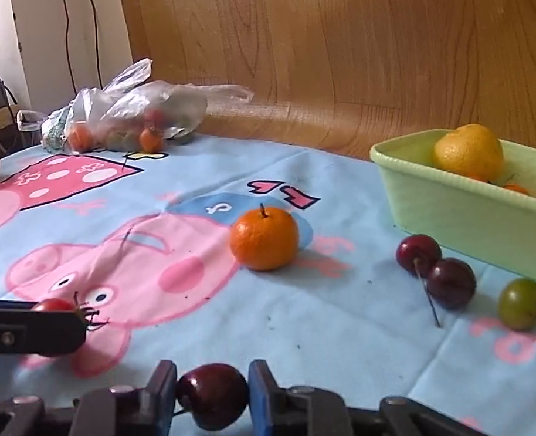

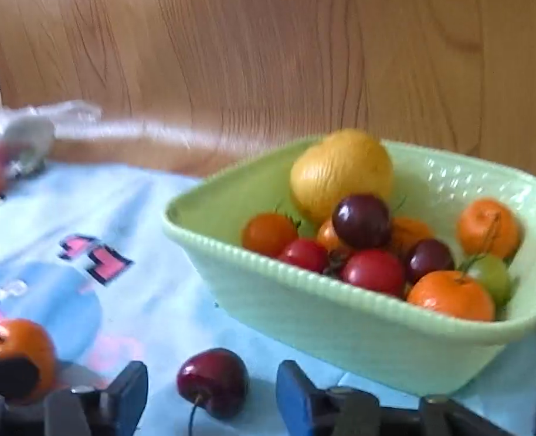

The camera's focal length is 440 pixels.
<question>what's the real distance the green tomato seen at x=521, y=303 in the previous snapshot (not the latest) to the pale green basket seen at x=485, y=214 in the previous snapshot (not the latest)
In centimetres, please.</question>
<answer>6.9 centimeters</answer>
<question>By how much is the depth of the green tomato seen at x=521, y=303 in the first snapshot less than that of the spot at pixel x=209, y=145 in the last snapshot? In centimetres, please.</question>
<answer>22.2 centimeters</answer>
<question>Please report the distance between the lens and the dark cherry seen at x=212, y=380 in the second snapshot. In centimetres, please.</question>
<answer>14.2 centimeters</answer>
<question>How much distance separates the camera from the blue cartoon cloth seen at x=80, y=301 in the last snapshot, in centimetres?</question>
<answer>22.9 centimeters</answer>
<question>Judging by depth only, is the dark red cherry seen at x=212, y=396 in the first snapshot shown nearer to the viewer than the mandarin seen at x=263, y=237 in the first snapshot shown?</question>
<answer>yes</answer>
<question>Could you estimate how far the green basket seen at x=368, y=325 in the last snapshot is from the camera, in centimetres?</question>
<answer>14.3 centimeters</answer>
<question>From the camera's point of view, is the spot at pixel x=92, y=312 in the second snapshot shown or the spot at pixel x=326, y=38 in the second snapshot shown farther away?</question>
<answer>the spot at pixel x=326, y=38 in the second snapshot shown</answer>
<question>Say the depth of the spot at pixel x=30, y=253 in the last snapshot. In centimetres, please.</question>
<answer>28.6 centimeters</answer>
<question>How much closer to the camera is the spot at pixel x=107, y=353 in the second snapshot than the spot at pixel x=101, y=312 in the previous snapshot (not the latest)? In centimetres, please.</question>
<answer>4.0 centimeters</answer>
